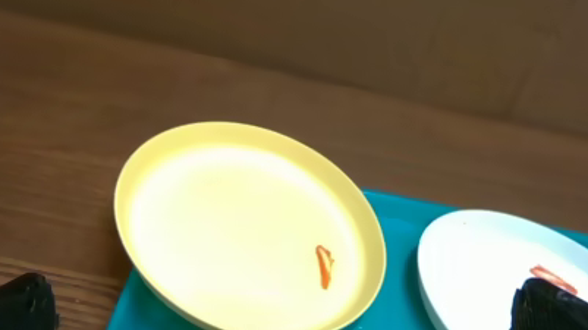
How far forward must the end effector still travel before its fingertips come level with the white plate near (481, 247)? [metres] Around 0.215 m
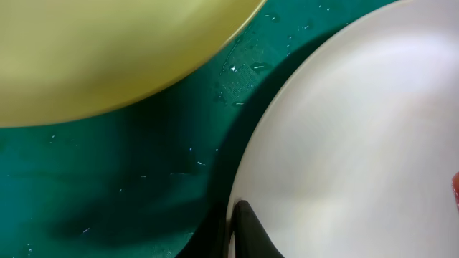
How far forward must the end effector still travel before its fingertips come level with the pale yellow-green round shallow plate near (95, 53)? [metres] Around 0.015 m
